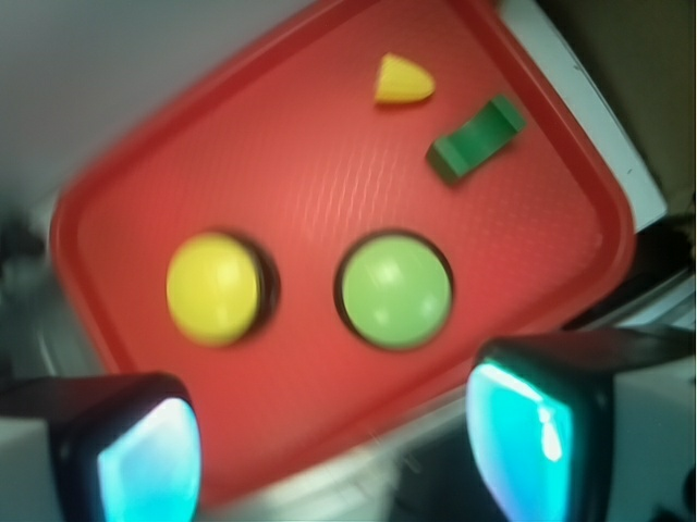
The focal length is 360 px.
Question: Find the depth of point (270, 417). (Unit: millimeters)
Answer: 278 mm

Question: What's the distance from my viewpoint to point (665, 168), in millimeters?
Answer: 243 mm

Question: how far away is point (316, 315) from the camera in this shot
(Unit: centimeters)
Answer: 27.7 cm

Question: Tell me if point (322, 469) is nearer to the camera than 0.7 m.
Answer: Yes

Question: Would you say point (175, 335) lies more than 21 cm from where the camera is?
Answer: Yes

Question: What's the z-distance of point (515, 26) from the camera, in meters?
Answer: 0.276 m

